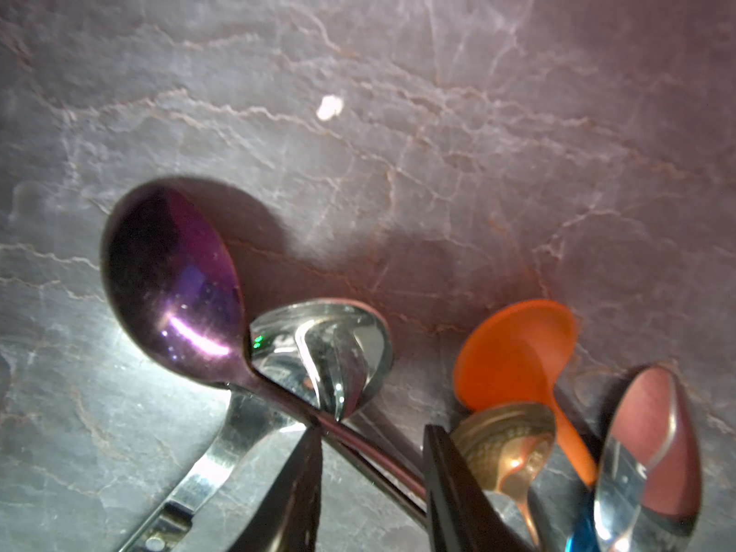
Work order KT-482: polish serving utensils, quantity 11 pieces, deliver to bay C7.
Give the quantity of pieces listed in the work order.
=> The work order lists 11 pieces.
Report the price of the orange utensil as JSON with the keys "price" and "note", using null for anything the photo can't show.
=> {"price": null, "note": "The price can't be told from the photo."}
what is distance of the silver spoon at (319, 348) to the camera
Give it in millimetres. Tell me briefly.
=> The depth is 95 mm.
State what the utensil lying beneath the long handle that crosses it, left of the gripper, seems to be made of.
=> Shiny metal, likely stainless steel
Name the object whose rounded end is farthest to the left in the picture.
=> It is a shiny purple ladle or large spoon.
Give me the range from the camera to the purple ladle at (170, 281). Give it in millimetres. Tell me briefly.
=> It's 85 mm away.
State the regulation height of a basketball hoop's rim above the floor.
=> A regulation basketball rim is 10 feet, or about 3.05 metres, above the floor.
